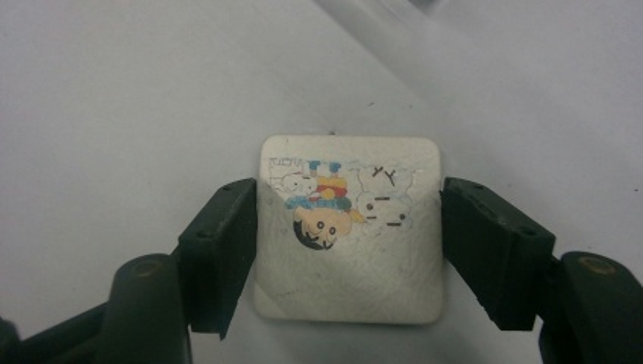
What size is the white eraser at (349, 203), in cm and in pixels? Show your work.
Physical size ≈ 6.0 cm
Endpoints: (347, 321), (351, 137)
Apparent size = √((351 - 347)² + (321 - 137)²) = 184 px
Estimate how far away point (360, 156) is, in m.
0.110
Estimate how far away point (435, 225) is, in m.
0.091
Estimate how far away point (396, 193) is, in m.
0.092
